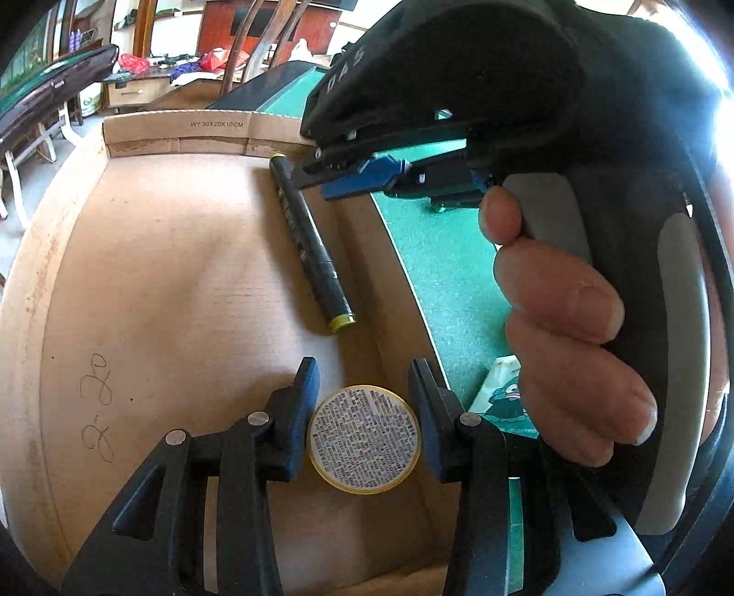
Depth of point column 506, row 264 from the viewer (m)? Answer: 0.072
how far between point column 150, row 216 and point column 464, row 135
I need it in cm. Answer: 19.0
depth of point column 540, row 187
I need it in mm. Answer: 63
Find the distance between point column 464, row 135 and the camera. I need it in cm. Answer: 7.8
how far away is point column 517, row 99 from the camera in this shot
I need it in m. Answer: 0.049
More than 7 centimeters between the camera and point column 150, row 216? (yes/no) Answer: Yes
